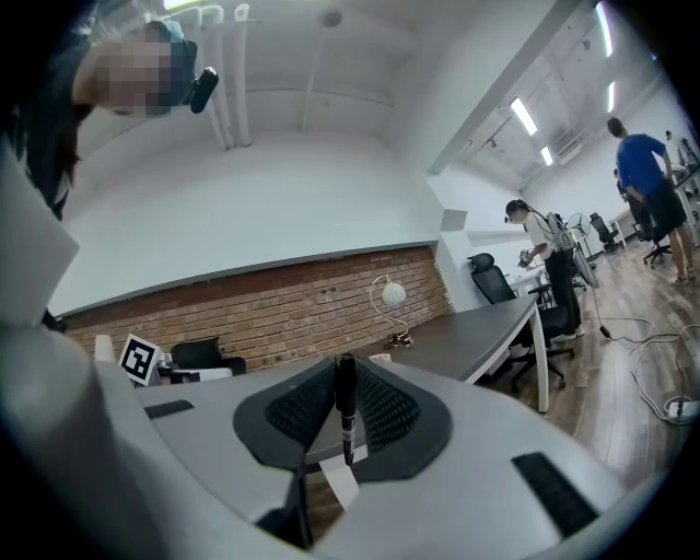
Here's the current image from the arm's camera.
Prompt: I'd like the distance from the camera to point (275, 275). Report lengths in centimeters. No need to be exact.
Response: about 111 cm

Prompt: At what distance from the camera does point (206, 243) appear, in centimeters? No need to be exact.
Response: about 91 cm

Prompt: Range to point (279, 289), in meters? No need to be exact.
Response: about 1.08 m

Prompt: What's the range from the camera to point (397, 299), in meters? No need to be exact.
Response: about 0.91 m

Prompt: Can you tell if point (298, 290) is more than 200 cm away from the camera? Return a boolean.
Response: false

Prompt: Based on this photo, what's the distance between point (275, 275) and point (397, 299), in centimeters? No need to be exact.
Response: about 83 cm

